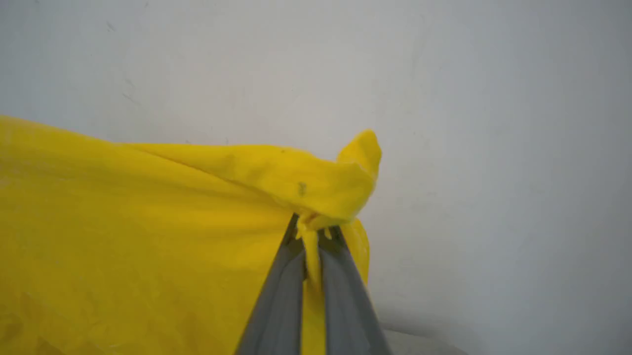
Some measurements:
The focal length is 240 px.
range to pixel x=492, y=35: 9.9 inches.
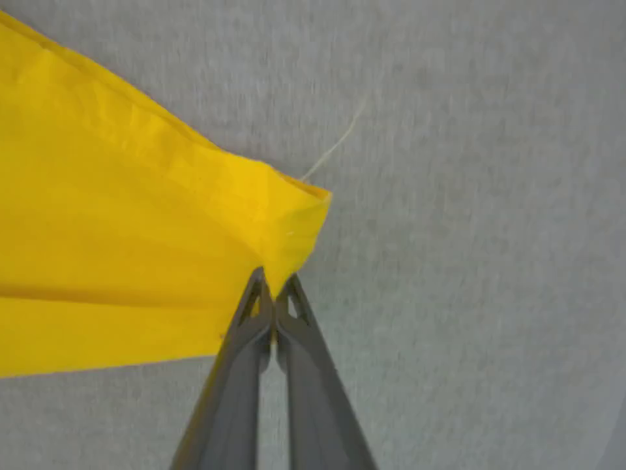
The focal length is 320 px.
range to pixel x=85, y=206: 4.6 inches.
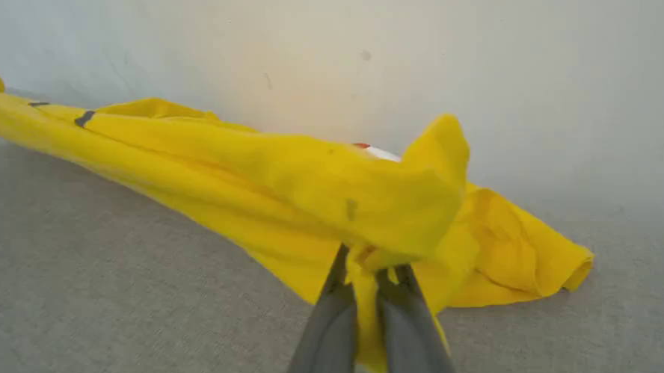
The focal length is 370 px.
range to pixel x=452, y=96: 13.6 inches.
